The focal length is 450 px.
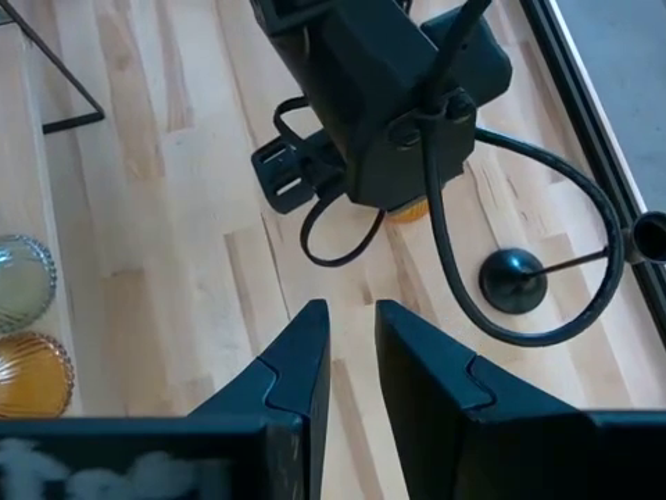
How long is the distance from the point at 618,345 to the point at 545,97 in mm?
278

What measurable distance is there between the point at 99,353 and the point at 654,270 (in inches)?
22.36

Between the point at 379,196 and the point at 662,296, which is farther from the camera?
the point at 662,296

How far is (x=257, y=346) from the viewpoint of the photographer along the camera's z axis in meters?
0.450

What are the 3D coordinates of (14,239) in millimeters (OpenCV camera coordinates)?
(-225, -7, 310)

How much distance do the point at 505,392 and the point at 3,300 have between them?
0.328 meters

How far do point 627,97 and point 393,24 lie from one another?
1.620m

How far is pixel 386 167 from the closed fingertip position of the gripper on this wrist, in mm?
107

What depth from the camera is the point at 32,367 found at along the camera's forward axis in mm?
281

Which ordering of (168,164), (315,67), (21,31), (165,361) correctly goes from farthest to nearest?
(168,164) > (165,361) > (21,31) > (315,67)

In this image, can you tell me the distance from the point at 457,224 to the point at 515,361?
0.494ft

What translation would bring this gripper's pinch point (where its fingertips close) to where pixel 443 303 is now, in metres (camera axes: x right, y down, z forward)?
(0.105, 0.036, 0.356)

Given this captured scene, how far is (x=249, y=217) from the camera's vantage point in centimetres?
47.6

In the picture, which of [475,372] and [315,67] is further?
[315,67]

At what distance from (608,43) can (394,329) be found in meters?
1.801

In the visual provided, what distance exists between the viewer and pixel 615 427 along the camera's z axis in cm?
3.7

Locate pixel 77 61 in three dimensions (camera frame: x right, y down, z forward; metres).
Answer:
(-0.295, -0.217, 0.507)

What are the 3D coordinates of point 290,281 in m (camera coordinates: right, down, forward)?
(-0.044, 0.032, 0.464)

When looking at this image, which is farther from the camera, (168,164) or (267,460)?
(168,164)

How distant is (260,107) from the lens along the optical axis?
1.649 ft

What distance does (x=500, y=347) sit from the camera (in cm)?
45.8

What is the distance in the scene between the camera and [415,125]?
0.615 ft

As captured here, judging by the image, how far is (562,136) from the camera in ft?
1.668

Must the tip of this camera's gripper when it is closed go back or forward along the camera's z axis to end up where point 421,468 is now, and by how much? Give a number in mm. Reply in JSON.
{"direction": "back", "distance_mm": 31}

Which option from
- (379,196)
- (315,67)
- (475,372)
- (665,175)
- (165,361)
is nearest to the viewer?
(475,372)

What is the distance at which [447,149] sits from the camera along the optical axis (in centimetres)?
20.3

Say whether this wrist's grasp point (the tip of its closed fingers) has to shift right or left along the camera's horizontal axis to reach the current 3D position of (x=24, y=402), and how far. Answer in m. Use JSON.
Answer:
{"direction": "left", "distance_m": 0.200}
